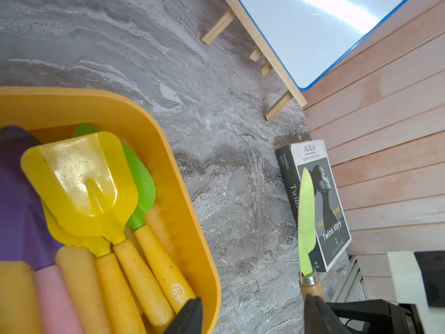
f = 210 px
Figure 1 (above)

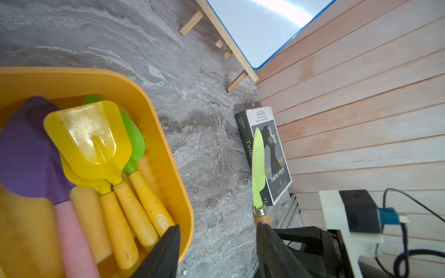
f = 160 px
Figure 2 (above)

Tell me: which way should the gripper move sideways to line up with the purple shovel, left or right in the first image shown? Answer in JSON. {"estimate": "left"}
